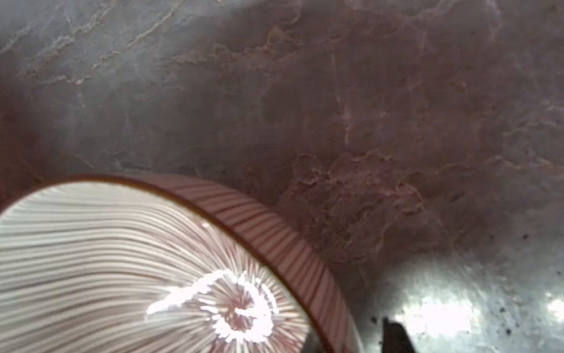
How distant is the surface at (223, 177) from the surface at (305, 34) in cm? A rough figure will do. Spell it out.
Six centimetres.
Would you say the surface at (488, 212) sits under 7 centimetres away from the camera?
No.
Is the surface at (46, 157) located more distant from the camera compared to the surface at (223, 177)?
Yes.
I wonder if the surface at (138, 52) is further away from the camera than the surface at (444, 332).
Yes.
